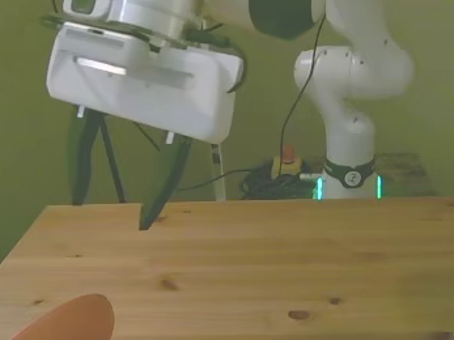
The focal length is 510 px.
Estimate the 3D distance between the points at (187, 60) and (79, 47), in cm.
12.6
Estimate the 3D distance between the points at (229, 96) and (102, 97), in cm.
12.6
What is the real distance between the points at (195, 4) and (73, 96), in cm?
15.0
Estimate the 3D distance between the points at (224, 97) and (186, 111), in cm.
3.6
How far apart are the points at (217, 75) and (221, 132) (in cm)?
5.0
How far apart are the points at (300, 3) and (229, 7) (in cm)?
7.6
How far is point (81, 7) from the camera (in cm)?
47.3
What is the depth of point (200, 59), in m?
0.447
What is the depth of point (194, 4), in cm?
46.1
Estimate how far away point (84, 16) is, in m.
0.473
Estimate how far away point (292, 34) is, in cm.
52.9
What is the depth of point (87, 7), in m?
0.469
